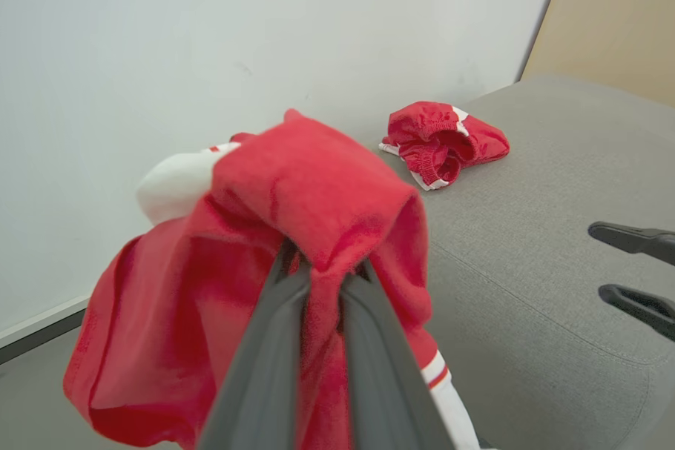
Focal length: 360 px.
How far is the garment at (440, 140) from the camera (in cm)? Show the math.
Actual size ≈ 12.4 cm
Opposite edges: (421, 102), (458, 174)
Size in the image = √((458 - 421)² + (174 - 102)²) = 81 px
Distance = focal length · actual size / size in the image = 360 · 12.4 / 81 = 55.1 cm
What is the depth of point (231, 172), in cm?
9.8
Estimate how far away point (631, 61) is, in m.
1.30
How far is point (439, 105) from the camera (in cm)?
56.1
